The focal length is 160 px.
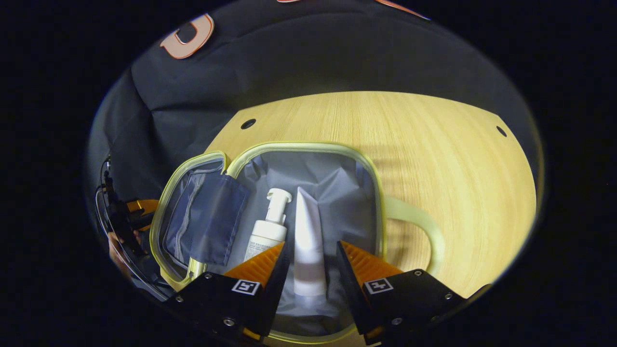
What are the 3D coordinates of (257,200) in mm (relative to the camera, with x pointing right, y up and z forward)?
(-82, -39, 226)

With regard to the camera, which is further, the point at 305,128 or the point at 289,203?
the point at 305,128

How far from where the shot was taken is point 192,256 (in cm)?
12.6

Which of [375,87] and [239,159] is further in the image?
[375,87]

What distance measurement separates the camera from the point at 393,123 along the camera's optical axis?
0.277 metres

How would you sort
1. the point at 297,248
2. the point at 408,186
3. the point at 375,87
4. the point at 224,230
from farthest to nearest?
the point at 375,87 → the point at 408,186 → the point at 224,230 → the point at 297,248

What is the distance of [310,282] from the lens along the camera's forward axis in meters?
0.125

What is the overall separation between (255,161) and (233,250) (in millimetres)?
154

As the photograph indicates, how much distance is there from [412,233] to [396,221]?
0.103 feet

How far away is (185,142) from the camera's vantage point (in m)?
0.471

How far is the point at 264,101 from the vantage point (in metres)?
0.439

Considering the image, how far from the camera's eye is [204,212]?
0.166 metres

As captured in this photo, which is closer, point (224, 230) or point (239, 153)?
point (224, 230)

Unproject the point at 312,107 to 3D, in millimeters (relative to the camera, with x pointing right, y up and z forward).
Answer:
(4, 215, 374)

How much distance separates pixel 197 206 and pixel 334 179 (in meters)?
0.276

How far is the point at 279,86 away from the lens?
36.9cm

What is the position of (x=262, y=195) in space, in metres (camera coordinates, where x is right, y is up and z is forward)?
(-0.076, -0.030, 0.234)

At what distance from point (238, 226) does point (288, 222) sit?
74 millimetres

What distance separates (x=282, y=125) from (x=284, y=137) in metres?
0.054

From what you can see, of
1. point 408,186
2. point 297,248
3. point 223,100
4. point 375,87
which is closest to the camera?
point 297,248

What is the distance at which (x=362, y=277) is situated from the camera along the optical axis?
0.248ft

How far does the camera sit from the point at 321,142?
0.633ft

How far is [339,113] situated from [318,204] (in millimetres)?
250
